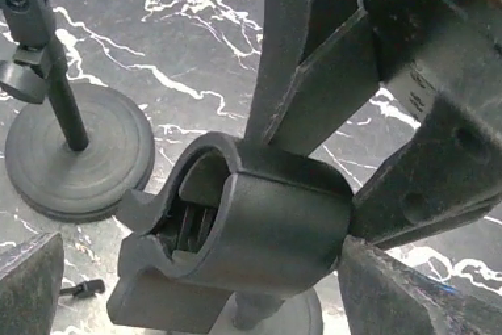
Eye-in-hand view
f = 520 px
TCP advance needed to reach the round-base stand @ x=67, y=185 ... 16 centimetres
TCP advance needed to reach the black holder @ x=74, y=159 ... 18 centimetres
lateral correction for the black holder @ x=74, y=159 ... Left
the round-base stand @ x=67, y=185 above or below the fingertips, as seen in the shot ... Above
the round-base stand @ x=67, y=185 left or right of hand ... Left
